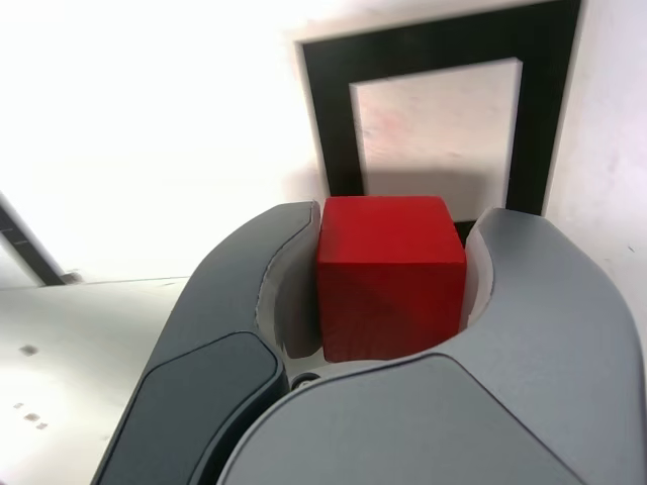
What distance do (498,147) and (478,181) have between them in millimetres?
17

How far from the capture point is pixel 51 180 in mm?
190

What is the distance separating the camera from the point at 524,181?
0.169m

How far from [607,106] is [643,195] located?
4.9cm

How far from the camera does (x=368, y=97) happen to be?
15.3cm

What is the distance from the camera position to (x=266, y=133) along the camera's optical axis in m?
0.166

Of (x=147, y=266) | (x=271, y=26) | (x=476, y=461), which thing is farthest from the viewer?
(x=147, y=266)

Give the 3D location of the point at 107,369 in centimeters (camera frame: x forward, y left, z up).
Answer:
(29.0, 15.8, -9.4)

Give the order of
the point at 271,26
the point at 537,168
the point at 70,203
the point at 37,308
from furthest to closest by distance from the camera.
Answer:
the point at 37,308 → the point at 70,203 → the point at 537,168 → the point at 271,26

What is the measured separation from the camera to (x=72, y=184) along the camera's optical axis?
0.190 meters

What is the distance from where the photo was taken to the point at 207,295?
87 millimetres

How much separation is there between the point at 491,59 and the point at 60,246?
0.754 ft

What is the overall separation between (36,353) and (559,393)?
33.7cm

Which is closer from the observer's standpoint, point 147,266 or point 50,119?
point 50,119

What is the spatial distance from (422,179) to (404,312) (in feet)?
0.270

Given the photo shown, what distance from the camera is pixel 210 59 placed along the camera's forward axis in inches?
5.88

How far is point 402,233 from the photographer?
0.372ft

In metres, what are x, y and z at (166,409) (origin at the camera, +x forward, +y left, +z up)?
(0.065, 0.026, -0.028)

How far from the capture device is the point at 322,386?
61 millimetres

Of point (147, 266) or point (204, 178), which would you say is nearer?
point (204, 178)

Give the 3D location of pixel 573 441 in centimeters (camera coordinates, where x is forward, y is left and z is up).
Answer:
(5.1, -3.3, -2.6)

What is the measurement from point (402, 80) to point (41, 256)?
215mm

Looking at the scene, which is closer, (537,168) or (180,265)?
(537,168)
